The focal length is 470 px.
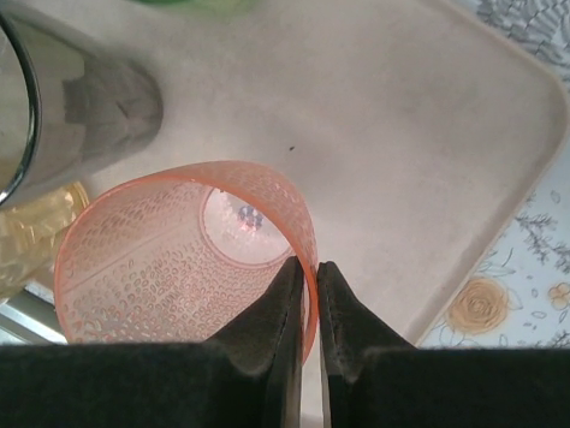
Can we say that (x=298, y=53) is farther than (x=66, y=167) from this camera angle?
Yes

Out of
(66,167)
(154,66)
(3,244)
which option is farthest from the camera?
(154,66)

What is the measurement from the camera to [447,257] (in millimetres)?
283

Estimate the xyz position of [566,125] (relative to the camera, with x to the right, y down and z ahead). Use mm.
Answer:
(158, -50, 254)

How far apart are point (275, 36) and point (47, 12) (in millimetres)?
134

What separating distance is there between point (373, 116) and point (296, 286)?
0.582ft

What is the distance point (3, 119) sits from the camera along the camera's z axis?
0.707 feet

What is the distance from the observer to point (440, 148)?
270 millimetres

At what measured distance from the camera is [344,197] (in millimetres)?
283

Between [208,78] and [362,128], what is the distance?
94 mm

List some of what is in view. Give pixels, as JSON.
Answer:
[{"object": "salmon-pink glass", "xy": [177, 266]}]

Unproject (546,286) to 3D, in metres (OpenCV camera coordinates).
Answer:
(0.163, 0.045, 0.283)

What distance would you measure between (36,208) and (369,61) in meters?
0.193

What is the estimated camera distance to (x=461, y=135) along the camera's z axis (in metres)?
0.267

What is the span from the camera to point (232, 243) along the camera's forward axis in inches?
9.07

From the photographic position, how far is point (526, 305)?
0.941 feet

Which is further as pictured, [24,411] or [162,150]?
[162,150]

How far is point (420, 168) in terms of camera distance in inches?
10.77
